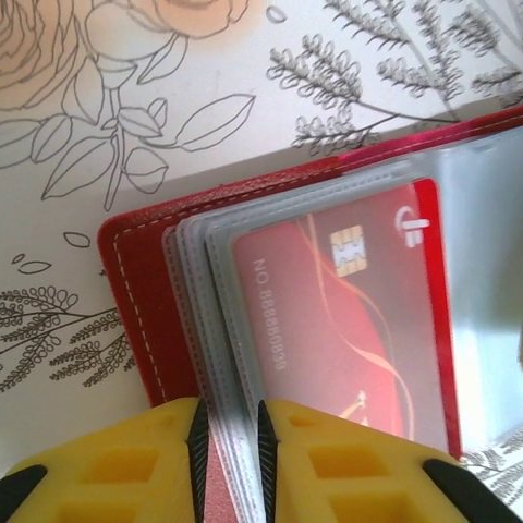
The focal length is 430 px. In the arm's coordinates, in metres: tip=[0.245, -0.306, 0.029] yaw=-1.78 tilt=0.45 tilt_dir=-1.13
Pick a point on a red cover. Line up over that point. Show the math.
Red cover: at (142, 284)
Going straight down, the gripper lands at: (226, 405)
Gap right in the image ≈ -0.017 m
Gap up in the image ≈ 0.030 m
Image right, in the arm's axes = (cos(yaw), sin(yaw)) = (cos(-1.78), sin(-1.78)) = (-0.208, -0.978)
Image up, in the arm's axes = (-sin(yaw), cos(yaw)) = (0.978, -0.208)
Move = gap right · image right + gap up · image up = -0.017 · (-0.208, -0.978) + 0.030 · (0.978, -0.208) = (0.033, 0.010) m
Target = tip + move = (0.245, -0.306) + (0.033, 0.010) = (0.278, -0.296) m
Length of the move = √(0.033² + 0.010²) = 0.034 m
Lined up already (within 0.02 m)? 0.034 ≥ 0.02, so no
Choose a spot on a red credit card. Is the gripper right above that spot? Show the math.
Red credit card: at (343, 327)
Going straight down, the gripper lands at: (226, 405)
Gap right in the image ≈ 0.029 m
Gap up in the image ≈ 0.016 m
Image right, in the arm's axes = (cos(yaw), sin(yaw)) = (cos(-1.78), sin(-1.78)) = (-0.208, -0.978)
Image up, in the arm's axes = (-sin(yaw), cos(yaw)) = (0.978, -0.208)
Move = gap right · image right + gap up · image up = 0.029 · (-0.208, -0.978) + 0.016 · (0.978, -0.208) = (0.010, -0.032) m
Target = tip + move = (0.245, -0.306) + (0.010, -0.032) = (0.255, -0.338) m
Length of the move = √(0.010² + (-0.032)²) = 0.034 m
Lined up (within 0.02 m)? 0.034 ≥ 0.02, so no
